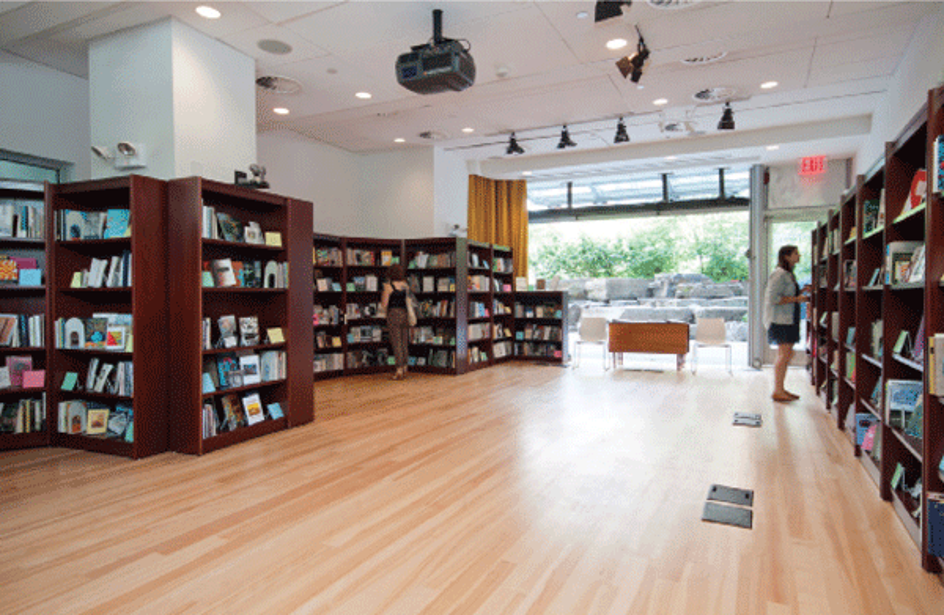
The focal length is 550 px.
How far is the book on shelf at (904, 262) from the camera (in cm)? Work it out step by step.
Edges: (904, 240), (904, 283)
Physical size ~ 23.4 cm
Size in pixels = 283 - 240 = 43 px
Depth = focal length * physical size / size in pixels = 550 * 23.4 / 43 = 299.3 cm
